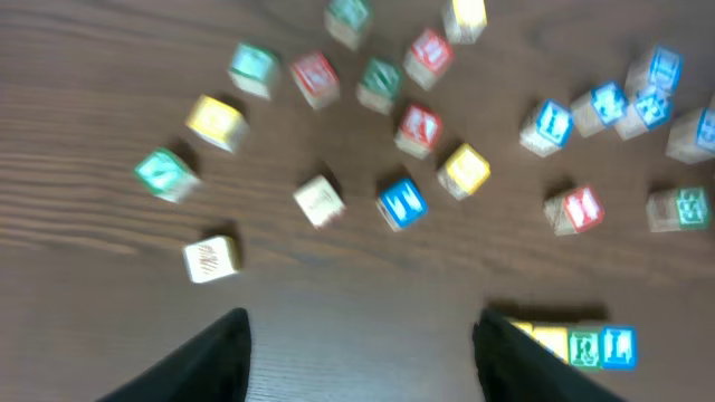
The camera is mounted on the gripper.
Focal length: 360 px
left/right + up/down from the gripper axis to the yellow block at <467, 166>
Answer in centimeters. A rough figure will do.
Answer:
9 cm right, then 4 cm down.
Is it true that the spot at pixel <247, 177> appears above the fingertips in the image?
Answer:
Yes.
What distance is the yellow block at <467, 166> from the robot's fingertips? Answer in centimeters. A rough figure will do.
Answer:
25 cm.
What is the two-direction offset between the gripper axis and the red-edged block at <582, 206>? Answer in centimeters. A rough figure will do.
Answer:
20 cm right, then 7 cm down.
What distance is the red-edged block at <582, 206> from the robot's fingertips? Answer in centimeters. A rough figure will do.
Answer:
30 cm.
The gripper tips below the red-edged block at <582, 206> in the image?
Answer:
Yes.
